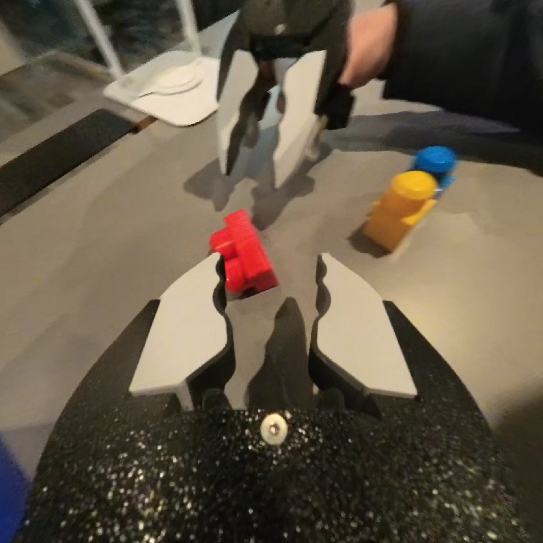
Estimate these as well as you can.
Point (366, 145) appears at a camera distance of 264 millimeters.
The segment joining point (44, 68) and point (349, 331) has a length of 3775 millimeters.
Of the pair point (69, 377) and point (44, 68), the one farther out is point (44, 68).
